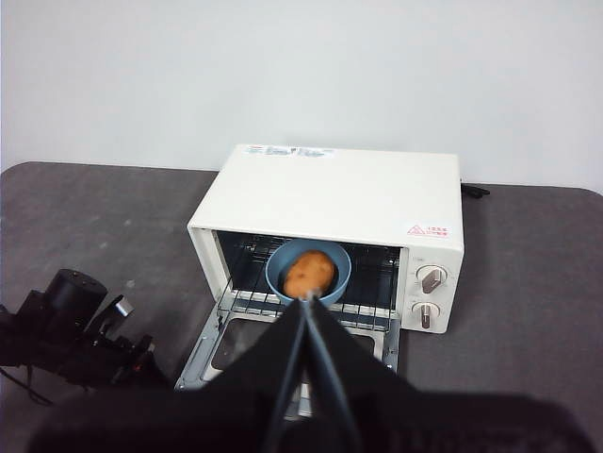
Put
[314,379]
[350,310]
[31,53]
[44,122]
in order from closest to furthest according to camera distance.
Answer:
1. [314,379]
2. [350,310]
3. [31,53]
4. [44,122]

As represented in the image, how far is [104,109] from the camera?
3.037 feet

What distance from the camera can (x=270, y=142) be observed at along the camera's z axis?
916 mm

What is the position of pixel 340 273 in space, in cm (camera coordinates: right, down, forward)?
(4.5, 6.8, 60.1)

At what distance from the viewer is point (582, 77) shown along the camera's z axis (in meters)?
0.723

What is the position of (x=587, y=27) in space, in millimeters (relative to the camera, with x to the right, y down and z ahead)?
(438, -310, 666)

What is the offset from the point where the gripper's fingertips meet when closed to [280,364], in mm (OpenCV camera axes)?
(-6, 3, -46)

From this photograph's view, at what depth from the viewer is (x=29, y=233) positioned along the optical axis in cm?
87.6

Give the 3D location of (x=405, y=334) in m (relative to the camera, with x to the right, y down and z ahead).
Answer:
(0.150, 0.169, 0.659)

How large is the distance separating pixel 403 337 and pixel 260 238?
0.886 ft

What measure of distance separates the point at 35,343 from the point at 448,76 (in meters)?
0.732

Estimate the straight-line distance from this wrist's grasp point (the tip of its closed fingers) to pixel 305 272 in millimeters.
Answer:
456

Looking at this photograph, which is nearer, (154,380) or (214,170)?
(154,380)

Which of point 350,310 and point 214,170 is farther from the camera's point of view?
point 214,170

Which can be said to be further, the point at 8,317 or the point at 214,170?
the point at 214,170

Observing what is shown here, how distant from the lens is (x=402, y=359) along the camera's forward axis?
0.630 meters

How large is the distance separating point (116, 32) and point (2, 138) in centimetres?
47.8

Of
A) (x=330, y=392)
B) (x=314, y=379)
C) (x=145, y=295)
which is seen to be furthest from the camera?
(x=145, y=295)

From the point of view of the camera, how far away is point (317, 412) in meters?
0.104

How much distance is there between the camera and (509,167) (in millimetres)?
875

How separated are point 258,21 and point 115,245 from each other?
50.0cm

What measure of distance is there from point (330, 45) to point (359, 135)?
0.190 metres

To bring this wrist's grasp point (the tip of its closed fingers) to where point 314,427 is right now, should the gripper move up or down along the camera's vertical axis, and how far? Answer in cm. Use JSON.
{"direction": "down", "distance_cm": 2.5}

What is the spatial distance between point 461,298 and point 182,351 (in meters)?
0.455

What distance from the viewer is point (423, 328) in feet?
2.049

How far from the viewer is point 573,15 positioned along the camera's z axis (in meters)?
0.658

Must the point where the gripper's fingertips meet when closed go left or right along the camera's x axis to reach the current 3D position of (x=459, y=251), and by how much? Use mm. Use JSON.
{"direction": "right", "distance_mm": 179}
